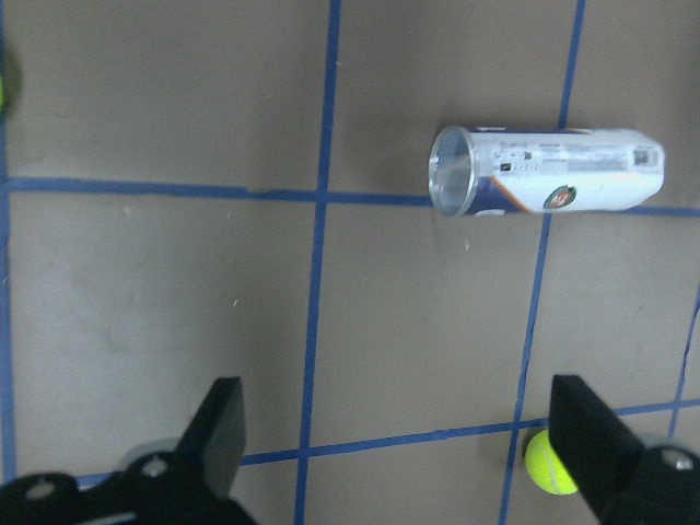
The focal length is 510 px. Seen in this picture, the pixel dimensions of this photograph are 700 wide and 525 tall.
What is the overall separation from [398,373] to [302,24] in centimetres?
32.0

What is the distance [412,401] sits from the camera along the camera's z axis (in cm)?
50.6

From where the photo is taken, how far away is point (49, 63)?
355 millimetres

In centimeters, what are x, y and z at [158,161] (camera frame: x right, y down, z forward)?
(-15.3, -7.6, 38.9)

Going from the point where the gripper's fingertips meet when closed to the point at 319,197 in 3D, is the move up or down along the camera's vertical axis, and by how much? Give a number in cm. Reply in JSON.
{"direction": "up", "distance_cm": 9.2}

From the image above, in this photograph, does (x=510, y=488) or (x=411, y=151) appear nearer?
(x=411, y=151)

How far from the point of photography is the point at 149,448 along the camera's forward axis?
42.7cm

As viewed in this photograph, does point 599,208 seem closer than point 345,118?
No

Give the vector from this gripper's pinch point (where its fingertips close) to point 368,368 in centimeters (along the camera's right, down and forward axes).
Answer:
(-0.3, 6.3, 32.4)

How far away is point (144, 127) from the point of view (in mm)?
382

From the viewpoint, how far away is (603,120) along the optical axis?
1.690 feet

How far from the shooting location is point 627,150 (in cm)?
44.3

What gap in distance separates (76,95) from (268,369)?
0.261 metres

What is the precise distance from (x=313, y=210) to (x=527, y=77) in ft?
0.781

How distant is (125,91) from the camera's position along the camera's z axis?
0.373 metres

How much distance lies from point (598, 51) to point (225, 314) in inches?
16.94

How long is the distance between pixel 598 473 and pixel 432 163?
0.369 metres

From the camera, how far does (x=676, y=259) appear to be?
0.587 metres

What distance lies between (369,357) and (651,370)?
1.201ft

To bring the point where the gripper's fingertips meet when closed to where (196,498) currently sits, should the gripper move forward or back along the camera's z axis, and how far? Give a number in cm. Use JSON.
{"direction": "back", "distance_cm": 7.3}

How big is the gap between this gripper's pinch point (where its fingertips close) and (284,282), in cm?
29.2

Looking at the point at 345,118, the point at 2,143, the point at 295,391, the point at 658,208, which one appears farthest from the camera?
the point at 658,208

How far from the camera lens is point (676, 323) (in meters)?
0.608

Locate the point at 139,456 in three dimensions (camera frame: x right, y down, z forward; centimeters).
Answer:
(-18.4, 16.5, 42.8)

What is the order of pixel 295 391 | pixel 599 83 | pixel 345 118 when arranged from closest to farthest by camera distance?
pixel 345 118 < pixel 295 391 < pixel 599 83

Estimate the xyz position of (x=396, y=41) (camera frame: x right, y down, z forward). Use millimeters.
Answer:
(32, -185, 430)

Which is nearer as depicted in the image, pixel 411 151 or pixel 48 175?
pixel 48 175
